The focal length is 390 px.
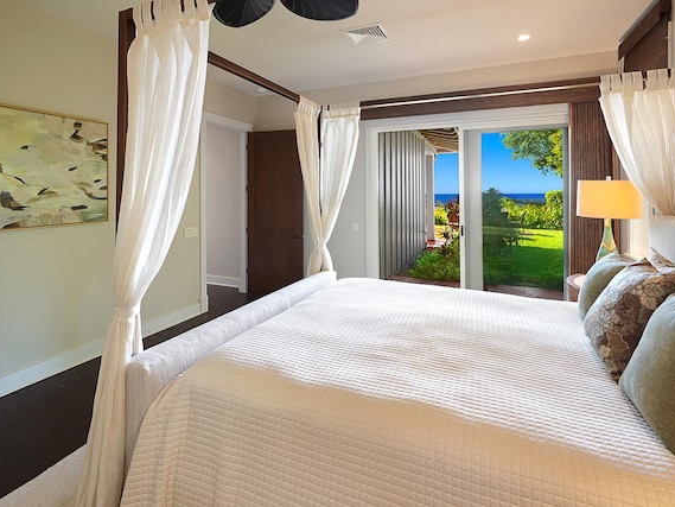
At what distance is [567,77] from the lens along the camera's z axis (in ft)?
12.7

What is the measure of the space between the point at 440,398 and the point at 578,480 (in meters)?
0.39

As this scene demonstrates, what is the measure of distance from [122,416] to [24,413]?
1715 mm

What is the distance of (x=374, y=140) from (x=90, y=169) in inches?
118

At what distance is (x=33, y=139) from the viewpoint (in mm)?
2824

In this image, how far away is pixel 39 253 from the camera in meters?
2.97

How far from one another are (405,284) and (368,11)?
207 cm

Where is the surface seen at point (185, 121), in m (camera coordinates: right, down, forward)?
(-0.66, -0.57, 1.67)

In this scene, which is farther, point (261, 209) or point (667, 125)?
point (261, 209)

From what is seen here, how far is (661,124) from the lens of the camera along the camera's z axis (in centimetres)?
247

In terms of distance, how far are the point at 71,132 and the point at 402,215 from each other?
4795 millimetres

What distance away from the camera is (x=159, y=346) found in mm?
1609

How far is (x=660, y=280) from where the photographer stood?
1.52 m

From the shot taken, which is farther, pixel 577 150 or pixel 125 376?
pixel 577 150

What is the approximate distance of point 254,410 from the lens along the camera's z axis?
1259 mm

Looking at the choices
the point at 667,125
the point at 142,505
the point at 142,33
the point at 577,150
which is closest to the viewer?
the point at 142,505

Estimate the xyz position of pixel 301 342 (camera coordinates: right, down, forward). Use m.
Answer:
(-0.16, 0.38, 1.68)

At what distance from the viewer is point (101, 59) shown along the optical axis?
333 centimetres

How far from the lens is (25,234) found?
2872 millimetres

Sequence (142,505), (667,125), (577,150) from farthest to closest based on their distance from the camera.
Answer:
(577,150)
(667,125)
(142,505)

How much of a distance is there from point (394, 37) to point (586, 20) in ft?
4.95

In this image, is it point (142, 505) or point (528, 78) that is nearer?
point (142, 505)

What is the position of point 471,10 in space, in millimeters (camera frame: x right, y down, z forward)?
(1001, -1821, 2945)
